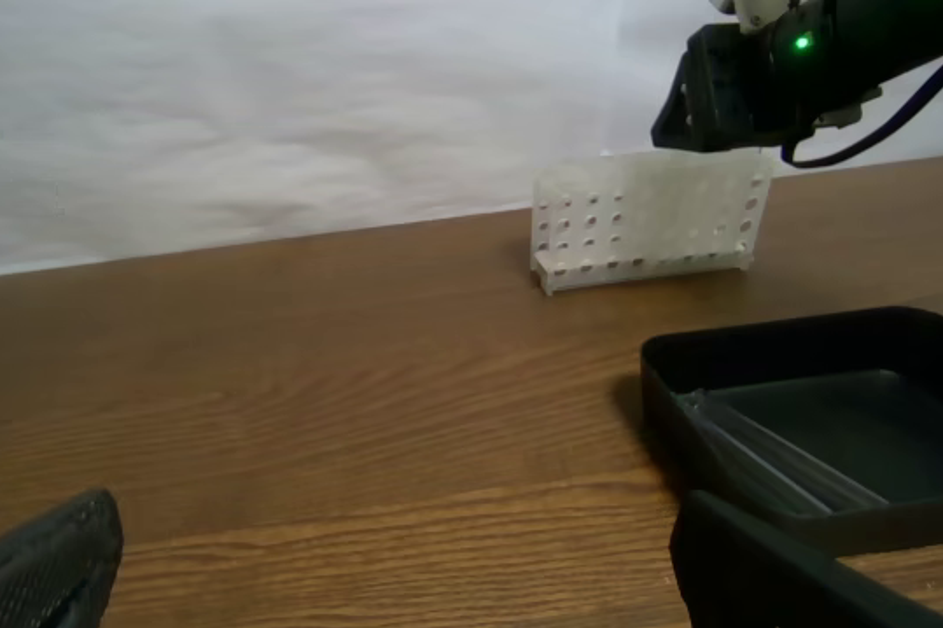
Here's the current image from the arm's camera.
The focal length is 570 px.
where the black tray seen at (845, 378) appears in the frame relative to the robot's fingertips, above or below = above
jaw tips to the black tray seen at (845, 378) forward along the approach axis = 9.2 inches
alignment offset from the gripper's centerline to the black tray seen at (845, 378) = right 10.8 inches, down 4.5 inches
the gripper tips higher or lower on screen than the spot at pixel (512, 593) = higher
